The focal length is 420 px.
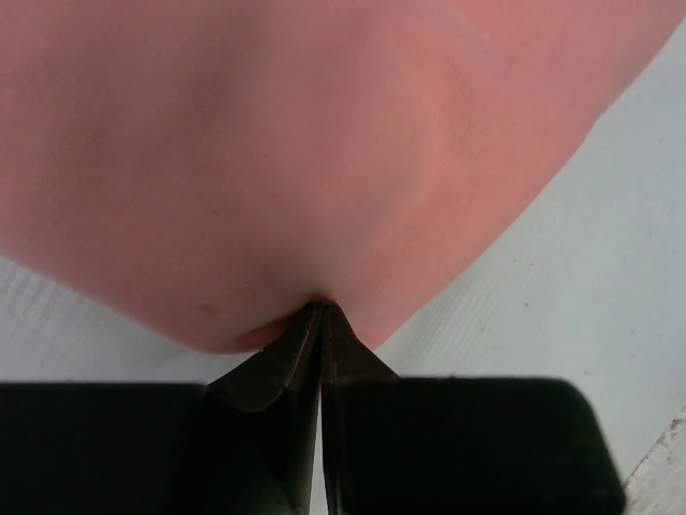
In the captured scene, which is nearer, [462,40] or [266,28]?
[266,28]

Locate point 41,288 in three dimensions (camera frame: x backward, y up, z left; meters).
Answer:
(-0.117, -0.007, 0.084)

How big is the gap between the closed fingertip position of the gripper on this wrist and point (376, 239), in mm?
32

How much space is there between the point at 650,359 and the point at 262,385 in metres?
0.265

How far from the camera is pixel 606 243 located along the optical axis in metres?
0.196

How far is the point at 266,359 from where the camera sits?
0.301 feet

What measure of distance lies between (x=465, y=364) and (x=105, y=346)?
14.5 centimetres

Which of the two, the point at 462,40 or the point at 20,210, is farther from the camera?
the point at 462,40

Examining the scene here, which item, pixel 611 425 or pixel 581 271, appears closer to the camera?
pixel 581 271

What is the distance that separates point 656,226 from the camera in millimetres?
205

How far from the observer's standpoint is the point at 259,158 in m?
0.118

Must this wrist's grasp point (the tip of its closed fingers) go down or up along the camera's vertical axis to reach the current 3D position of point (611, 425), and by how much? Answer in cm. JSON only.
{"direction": "down", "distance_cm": 8.3}

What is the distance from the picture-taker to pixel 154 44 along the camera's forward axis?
0.101 meters

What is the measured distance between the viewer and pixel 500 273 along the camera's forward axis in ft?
0.585

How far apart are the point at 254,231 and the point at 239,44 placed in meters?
0.050

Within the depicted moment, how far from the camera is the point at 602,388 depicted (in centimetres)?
24.0

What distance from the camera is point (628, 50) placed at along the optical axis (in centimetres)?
15.8

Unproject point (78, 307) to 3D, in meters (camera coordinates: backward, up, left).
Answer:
(-0.122, -0.013, 0.076)

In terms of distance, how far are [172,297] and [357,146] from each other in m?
0.072

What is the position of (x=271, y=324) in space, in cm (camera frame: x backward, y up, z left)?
(-14.1, -2.0, 2.2)

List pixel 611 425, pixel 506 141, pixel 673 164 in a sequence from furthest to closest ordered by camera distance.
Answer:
1. pixel 611 425
2. pixel 673 164
3. pixel 506 141

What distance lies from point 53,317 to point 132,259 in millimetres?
30

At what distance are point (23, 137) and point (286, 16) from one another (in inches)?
2.80

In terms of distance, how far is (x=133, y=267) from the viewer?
119mm

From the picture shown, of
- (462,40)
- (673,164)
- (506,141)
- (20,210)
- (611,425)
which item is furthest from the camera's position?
(611,425)

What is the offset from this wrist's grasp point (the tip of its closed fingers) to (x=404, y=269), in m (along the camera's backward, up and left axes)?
(-0.002, 0.015, -0.029)

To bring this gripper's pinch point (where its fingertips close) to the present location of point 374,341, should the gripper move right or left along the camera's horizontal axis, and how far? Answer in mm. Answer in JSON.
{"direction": "right", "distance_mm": 20}
